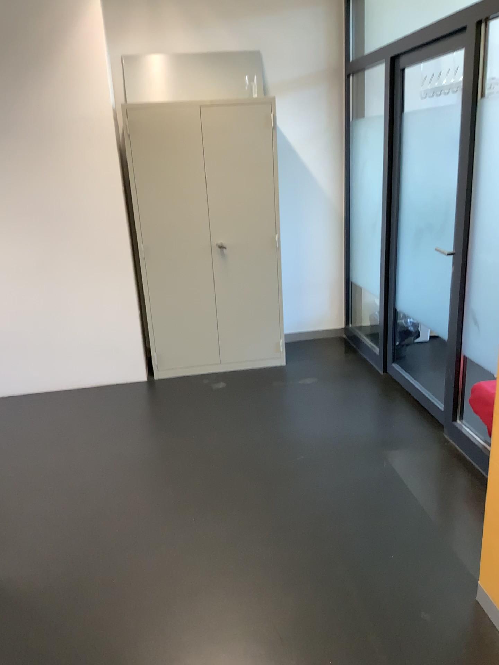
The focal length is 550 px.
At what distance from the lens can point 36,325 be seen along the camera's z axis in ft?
12.7

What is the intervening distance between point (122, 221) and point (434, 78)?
2168 mm

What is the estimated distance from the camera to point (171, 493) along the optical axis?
269cm

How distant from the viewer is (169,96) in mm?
4078

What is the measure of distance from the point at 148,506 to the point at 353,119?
3.21 metres

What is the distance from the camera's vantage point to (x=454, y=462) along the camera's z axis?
2811 mm

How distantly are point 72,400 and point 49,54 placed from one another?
222 cm

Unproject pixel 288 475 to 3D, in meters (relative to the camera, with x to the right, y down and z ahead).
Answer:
(0.20, 0.76, 2.79)

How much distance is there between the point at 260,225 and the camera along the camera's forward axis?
3.89 metres

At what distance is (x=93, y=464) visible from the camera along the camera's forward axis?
2.98 meters

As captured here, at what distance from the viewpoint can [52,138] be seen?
3.54 m

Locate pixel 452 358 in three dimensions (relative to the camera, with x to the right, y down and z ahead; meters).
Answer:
(1.07, 0.17, 2.90)

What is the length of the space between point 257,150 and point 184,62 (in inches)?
37.7

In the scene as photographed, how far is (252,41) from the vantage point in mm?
4023

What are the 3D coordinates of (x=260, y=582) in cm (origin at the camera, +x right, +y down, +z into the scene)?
(4, 97, 211)

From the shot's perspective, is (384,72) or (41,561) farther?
(384,72)

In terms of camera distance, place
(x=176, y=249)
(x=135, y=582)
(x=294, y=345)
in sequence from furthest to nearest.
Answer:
(x=294, y=345), (x=176, y=249), (x=135, y=582)

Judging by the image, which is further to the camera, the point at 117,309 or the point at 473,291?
the point at 117,309

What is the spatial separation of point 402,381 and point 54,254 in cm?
250

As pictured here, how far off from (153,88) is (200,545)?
321 cm

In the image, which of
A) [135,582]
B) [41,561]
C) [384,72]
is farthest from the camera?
[384,72]

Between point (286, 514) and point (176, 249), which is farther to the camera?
point (176, 249)

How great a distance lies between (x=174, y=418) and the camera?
11.4ft
